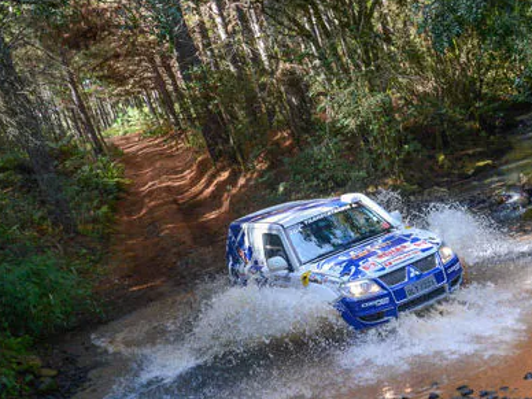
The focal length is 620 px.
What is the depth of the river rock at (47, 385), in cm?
935.9
